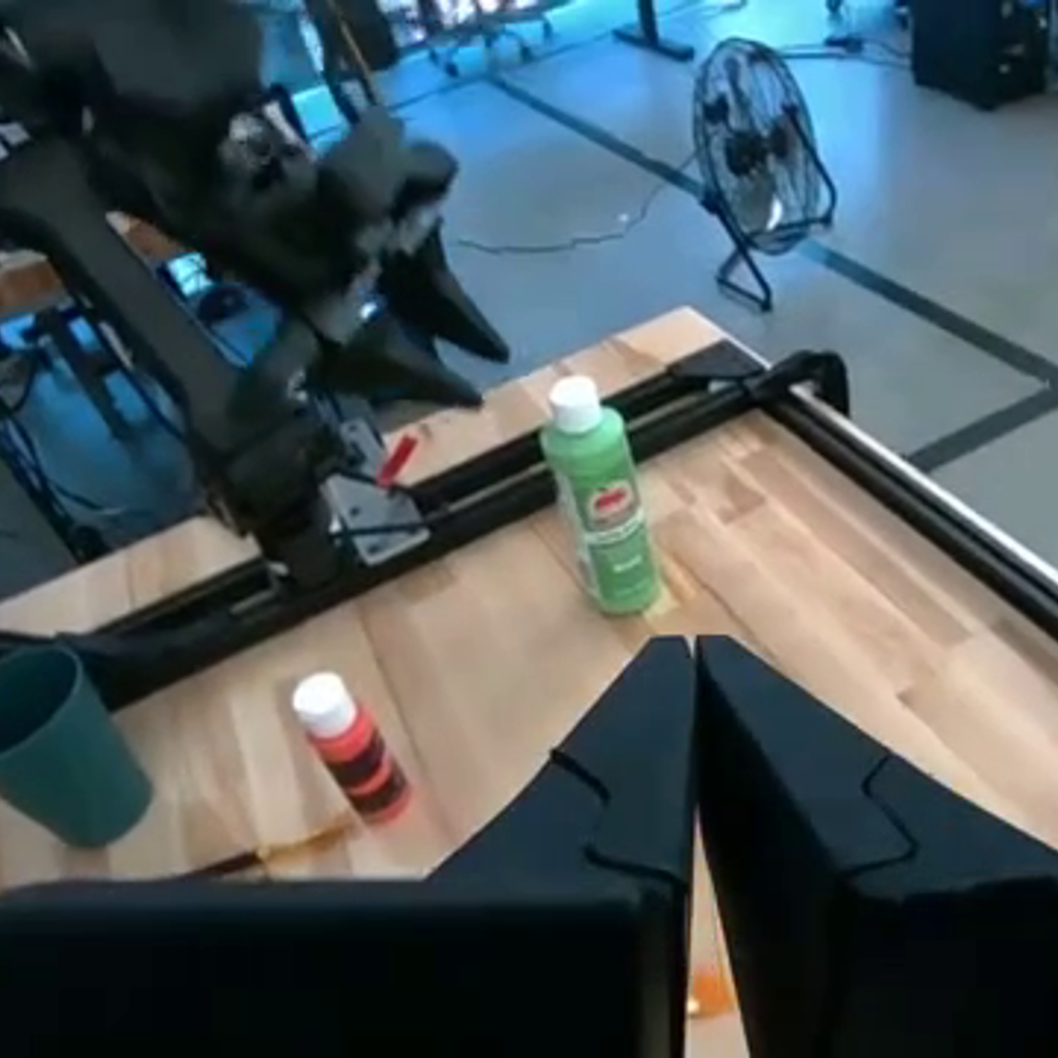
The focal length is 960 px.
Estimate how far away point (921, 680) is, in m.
0.546
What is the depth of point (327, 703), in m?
0.490
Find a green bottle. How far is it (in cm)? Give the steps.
Position in the image: (586, 439)
Edges: (560, 507), (638, 483)
Span in the image = √((638 - 560)² + (507 - 483)²) = 82 px
Real span ≈ 4.9 cm
Depth = focal length · real span / span in the image = 960 · 4.9 / 82 = 57.4 cm
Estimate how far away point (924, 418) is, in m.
2.100
